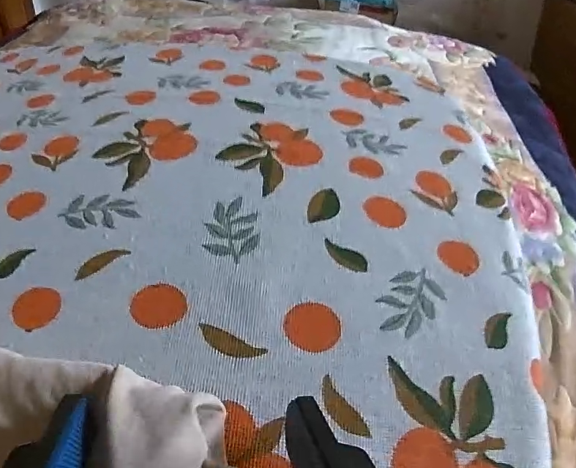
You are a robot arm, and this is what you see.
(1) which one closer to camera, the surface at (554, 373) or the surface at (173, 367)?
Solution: the surface at (173, 367)
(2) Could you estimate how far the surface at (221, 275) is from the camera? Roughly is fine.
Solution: 17 cm
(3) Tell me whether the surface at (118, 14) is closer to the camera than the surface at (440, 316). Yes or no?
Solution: no
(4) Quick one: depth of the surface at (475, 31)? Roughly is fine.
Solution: 170 cm
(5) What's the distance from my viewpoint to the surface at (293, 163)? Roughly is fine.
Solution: 22 cm
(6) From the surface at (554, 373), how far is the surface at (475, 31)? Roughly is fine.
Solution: 176 cm
